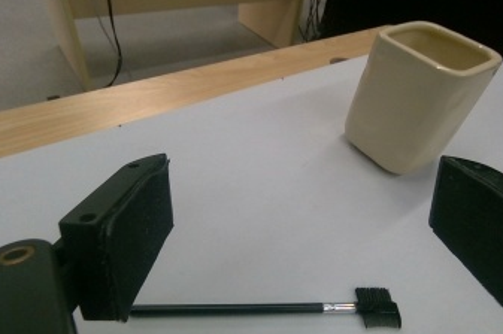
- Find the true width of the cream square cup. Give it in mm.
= 97
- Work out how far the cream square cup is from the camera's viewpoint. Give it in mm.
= 242
